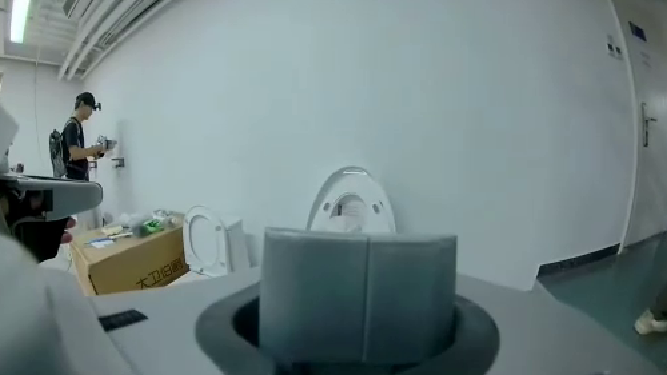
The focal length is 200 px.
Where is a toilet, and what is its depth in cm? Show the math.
Location: (351, 203)
Edge pixels: (316, 198), (388, 201)
Apparent span = sqrt((388 - 316)**2 + (201 - 198)**2) = 72 px
Real span ~ 33.6 cm
Distance from the camera = focal length * real span / apparent span = 200 * 33.6 / 72 = 93.3 cm
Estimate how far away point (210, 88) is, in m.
1.13
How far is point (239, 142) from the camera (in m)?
1.11
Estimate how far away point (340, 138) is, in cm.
101.2
